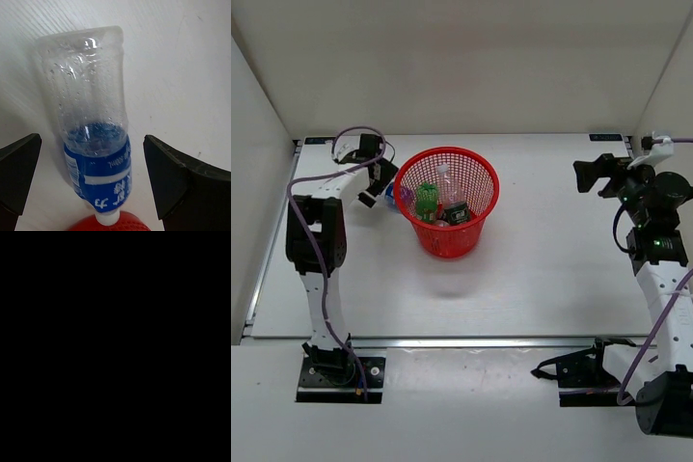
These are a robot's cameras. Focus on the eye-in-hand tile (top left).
<question>Could you figure out which of the point at (121, 147) and the point at (189, 217) is farther away?
a) the point at (189, 217)
b) the point at (121, 147)</question>
<answer>b) the point at (121, 147)</answer>
<question>The blue label at (102, 168) is how far from the camera?
a) 15.8 cm
b) 8.8 cm
c) 28.2 cm
d) 50.4 cm</question>
<answer>a) 15.8 cm</answer>
<question>Find the depth of the point at (34, 131).
a) 18.1 cm
b) 25.5 cm
c) 36.0 cm</question>
<answer>a) 18.1 cm</answer>
<question>nearer the camera? the point at (25, 10) or the point at (80, 31)
a) the point at (80, 31)
b) the point at (25, 10)</question>
<answer>b) the point at (25, 10)</answer>
<question>What is the distance between the camera and the point at (81, 126)?
a) 18.1 cm
b) 31.8 cm
c) 55.8 cm</question>
<answer>a) 18.1 cm</answer>
<question>How far away from the viewer does the point at (104, 60) sit?
a) 10.8 cm
b) 6.1 cm
c) 33.4 cm
d) 19.0 cm</question>
<answer>d) 19.0 cm</answer>
